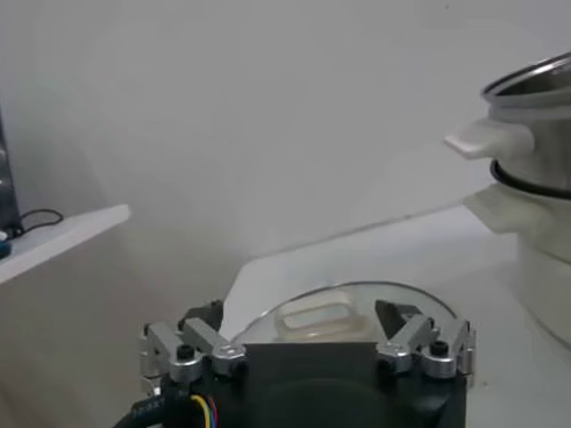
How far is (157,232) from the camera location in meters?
0.78

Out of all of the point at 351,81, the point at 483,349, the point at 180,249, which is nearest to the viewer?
the point at 483,349

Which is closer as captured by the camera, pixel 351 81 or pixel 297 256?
pixel 351 81

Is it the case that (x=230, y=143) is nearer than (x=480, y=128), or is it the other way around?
(x=480, y=128)

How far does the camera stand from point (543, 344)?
0.34 meters

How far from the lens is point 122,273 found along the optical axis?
823 millimetres

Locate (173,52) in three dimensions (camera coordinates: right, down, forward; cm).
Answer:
(-19.7, -28.3, 67.0)

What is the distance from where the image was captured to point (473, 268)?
491 mm

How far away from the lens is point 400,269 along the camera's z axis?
54.7 centimetres

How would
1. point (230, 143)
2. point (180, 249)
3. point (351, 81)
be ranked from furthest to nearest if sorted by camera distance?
point (180, 249) → point (230, 143) → point (351, 81)

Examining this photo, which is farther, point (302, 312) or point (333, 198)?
point (333, 198)

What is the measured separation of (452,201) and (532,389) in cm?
43.3

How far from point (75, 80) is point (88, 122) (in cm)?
7.8

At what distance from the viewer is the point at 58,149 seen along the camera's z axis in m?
0.75

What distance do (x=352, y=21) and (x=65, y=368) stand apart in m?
1.00

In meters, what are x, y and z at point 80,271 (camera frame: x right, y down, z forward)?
(-0.453, 0.127, 0.834)

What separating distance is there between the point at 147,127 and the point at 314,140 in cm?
31.6

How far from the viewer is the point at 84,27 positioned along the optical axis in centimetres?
67.6

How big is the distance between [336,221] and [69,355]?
0.73 meters

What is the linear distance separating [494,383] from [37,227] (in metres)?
0.61

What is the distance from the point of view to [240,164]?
71.6 centimetres

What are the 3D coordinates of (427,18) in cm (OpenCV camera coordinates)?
(22.4, -31.0, 60.6)

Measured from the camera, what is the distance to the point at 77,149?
74.6 cm
